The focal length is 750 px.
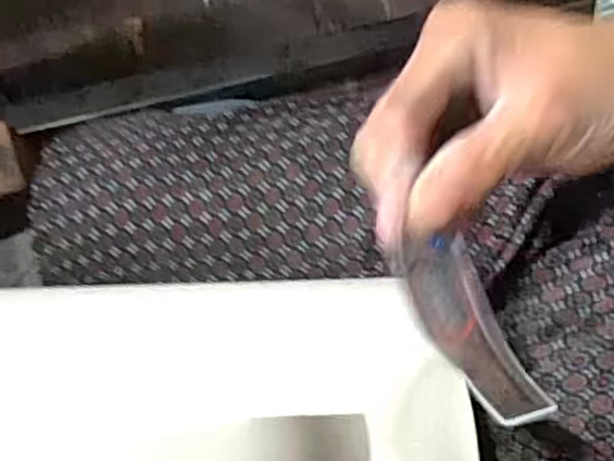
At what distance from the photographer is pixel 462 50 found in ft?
0.813

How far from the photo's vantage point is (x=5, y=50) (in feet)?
2.953

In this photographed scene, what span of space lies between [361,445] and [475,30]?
0.155 meters

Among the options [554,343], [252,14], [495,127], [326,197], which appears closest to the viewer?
[495,127]

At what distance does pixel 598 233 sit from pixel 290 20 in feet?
2.097

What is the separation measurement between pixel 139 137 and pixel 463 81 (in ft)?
0.692

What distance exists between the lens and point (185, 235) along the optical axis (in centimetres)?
38.2

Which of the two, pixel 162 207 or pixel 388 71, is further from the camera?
pixel 388 71

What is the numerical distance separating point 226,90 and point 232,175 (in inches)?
18.84

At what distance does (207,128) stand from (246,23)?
1.829ft

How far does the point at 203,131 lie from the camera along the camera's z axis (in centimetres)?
40.2

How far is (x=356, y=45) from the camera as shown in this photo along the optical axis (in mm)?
850

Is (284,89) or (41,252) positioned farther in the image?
(284,89)

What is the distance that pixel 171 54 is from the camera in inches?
36.05

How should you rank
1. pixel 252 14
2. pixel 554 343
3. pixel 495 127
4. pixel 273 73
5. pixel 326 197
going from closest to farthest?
pixel 495 127 < pixel 554 343 < pixel 326 197 < pixel 273 73 < pixel 252 14

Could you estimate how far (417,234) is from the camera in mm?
235

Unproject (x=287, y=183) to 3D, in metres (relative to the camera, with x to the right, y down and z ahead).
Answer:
(-0.010, -0.024, 0.383)

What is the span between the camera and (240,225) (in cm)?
38.1

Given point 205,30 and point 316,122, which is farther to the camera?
point 205,30

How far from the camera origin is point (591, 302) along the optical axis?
1.107 ft

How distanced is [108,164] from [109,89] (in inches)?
17.81

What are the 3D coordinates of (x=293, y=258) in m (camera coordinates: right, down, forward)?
(-0.007, 0.014, 0.381)

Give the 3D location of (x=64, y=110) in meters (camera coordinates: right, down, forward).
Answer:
(-0.264, -0.131, 0.819)
